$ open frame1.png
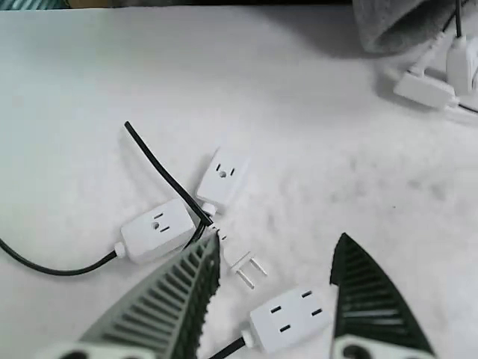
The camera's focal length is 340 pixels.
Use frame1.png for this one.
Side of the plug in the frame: left.
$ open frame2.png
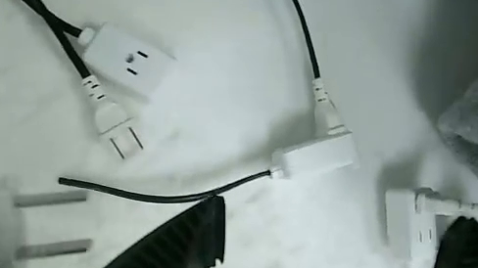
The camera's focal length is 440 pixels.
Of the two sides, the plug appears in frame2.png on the left.
